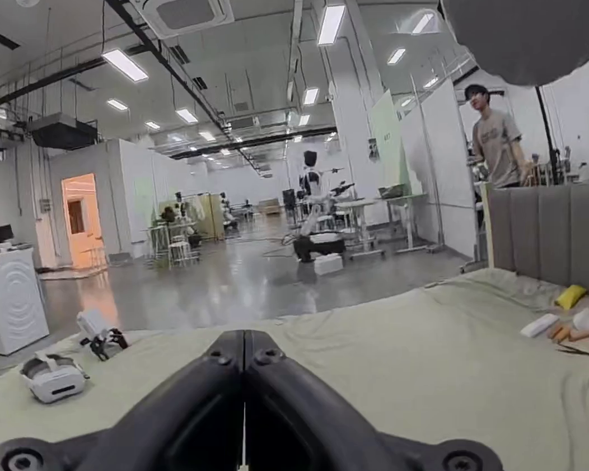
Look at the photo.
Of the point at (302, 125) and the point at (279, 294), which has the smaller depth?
The point at (279, 294)
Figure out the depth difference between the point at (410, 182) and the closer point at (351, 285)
0.78 m
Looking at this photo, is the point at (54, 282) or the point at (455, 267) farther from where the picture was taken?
The point at (54, 282)
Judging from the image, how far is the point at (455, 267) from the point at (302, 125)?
5.80 m
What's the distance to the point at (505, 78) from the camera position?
1.13 m
